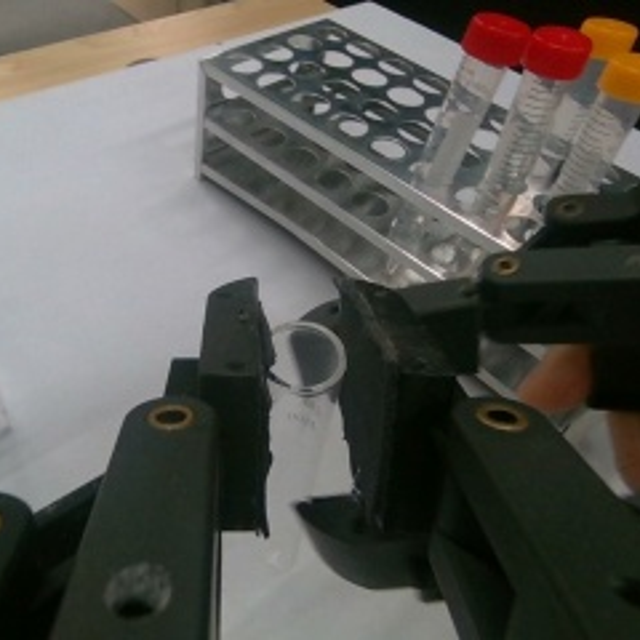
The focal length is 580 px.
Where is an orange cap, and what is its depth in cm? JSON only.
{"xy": [633, 76], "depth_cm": 20.7}
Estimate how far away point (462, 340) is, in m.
0.116
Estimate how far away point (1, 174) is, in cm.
33.3
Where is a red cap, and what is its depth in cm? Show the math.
Position in the image: (497, 33)
Endpoints: (467, 26), (521, 50)
Span in pixels = sqrt((521 - 467)**2 + (50 - 26)**2) = 59 px
True span ~ 2.0 cm
Distance = focal length * true span / span in pixels = 580 * 2.0 / 59 = 19.7 cm
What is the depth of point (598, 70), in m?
0.240
